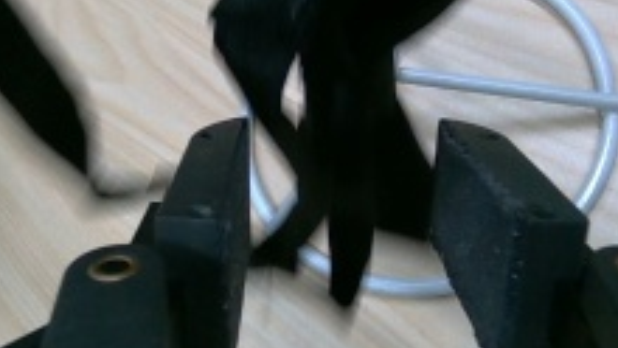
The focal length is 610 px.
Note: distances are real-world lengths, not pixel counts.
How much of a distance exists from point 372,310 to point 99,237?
0.386 feet

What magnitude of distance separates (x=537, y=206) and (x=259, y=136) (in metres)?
0.174

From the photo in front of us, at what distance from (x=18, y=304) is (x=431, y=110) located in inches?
7.22

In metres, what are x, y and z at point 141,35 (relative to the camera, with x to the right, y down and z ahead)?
(-0.081, -0.067, 0.289)

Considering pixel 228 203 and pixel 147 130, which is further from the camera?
pixel 147 130

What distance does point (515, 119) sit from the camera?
0.700 ft

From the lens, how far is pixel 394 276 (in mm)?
205

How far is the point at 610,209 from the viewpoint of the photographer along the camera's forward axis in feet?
0.636

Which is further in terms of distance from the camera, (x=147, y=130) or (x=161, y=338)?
(x=147, y=130)

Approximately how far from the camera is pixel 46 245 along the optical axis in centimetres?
25.8

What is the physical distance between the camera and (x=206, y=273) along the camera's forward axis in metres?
0.074

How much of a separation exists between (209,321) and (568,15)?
7.59 inches

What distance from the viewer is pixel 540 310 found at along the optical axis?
0.077 metres

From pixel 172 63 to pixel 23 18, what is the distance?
0.363 ft

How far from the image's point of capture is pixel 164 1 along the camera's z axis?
0.293m

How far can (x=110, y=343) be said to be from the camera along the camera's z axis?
59 millimetres

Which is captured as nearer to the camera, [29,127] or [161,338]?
[161,338]

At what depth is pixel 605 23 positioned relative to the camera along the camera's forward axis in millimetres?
218

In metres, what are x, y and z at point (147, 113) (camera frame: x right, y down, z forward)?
(-0.072, -0.027, 0.269)

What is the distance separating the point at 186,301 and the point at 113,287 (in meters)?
0.011

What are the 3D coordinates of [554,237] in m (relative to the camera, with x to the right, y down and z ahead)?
(0.029, 0.007, 0.073)
